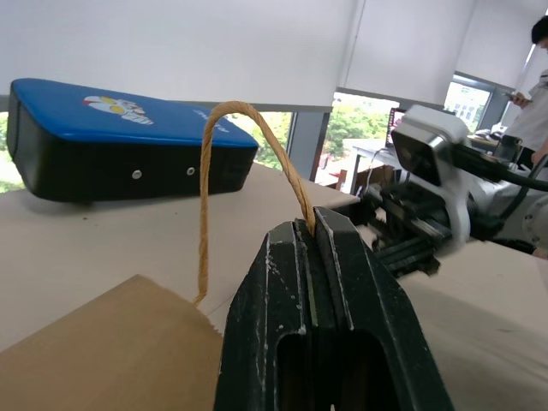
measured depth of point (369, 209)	26.5 centimetres
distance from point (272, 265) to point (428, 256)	18.9 centimetres
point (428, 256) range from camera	22.3 centimetres
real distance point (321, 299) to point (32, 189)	46.6 centimetres
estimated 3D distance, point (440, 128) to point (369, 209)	8.1 centimetres
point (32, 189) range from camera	41.1 centimetres
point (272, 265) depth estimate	6.7 centimetres
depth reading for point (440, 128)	20.8 centimetres
